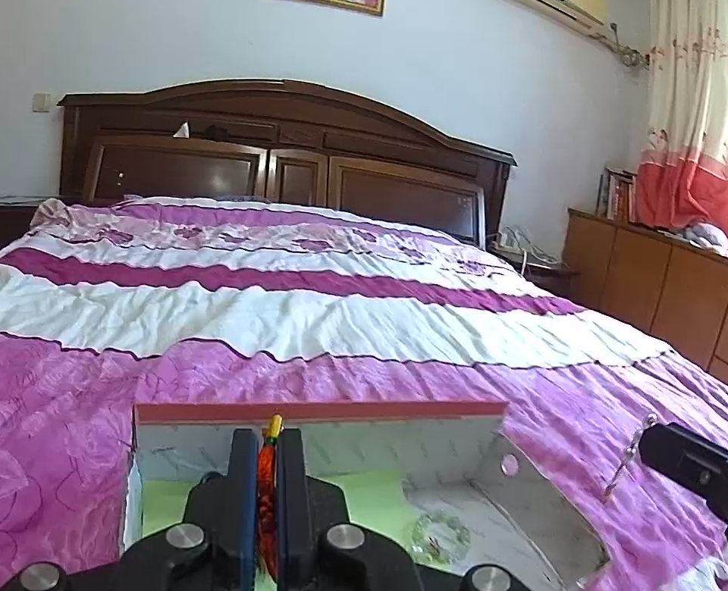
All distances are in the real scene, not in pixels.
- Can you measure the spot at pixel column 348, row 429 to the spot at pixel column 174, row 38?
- About 6.4 feet
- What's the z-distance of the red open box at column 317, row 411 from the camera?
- About 0.9 feet
